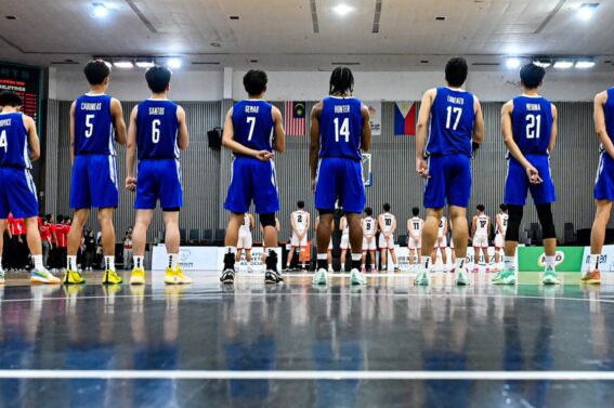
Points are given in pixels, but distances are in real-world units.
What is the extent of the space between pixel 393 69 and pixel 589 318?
2112 centimetres

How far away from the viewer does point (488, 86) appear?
23570mm

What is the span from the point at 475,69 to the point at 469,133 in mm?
17780

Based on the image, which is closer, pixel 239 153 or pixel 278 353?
pixel 278 353

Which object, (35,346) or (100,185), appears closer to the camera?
(35,346)

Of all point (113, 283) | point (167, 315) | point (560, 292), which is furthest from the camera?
point (113, 283)

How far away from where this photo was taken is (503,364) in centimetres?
178

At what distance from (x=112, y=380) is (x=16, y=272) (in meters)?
11.9

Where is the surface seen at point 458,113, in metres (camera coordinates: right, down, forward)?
(1.24, -0.74, 6.14)

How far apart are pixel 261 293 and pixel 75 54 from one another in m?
18.8

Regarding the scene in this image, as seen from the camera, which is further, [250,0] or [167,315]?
[250,0]

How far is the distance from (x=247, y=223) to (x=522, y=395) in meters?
16.3

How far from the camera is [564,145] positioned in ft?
77.8

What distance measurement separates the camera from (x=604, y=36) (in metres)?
19.2

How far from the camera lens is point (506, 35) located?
19.2 m

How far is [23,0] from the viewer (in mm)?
16964

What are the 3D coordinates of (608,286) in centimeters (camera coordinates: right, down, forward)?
(241, 66, 608)

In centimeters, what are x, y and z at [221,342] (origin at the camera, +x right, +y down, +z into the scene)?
(-24, 39, 222)

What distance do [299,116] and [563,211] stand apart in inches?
346

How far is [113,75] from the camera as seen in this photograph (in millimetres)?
24221

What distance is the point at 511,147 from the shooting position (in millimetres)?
6374

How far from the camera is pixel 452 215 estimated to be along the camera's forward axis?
626 cm

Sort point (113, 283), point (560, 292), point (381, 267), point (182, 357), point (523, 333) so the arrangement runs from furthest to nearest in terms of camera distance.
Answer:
1. point (381, 267)
2. point (113, 283)
3. point (560, 292)
4. point (523, 333)
5. point (182, 357)
